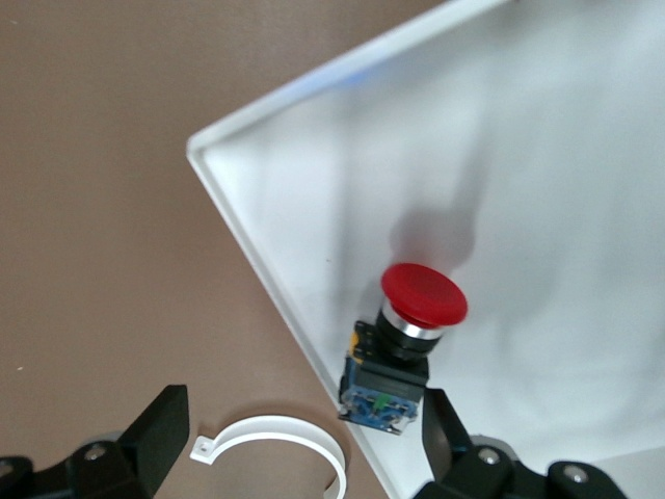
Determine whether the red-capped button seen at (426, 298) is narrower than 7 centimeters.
Yes
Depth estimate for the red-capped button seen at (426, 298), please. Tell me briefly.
Roughly 16.7 centimeters from the viewpoint.
